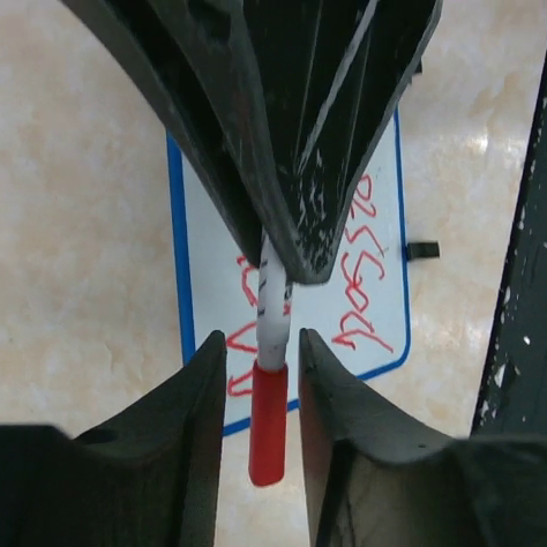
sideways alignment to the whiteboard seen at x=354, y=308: Right 6.1cm
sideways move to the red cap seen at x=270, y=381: Right 0.2cm
